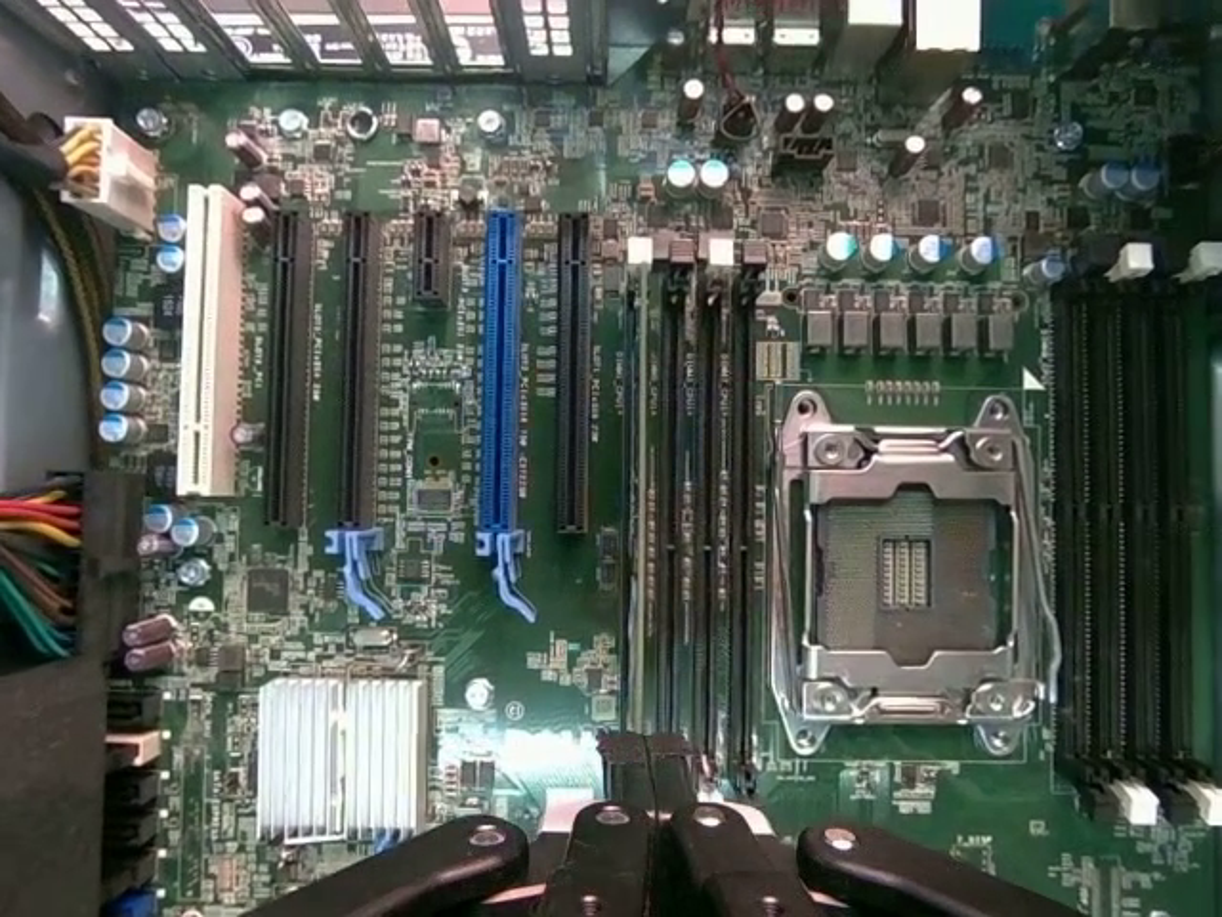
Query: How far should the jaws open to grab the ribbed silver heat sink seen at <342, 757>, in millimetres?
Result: Something like 45 millimetres.
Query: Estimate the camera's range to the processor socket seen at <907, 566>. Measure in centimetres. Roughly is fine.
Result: I'd estimate 21 centimetres.
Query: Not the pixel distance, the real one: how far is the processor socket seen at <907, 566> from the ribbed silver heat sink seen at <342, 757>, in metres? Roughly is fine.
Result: About 0.17 metres apart.
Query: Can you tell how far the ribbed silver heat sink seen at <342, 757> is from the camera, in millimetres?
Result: It's 205 millimetres away.
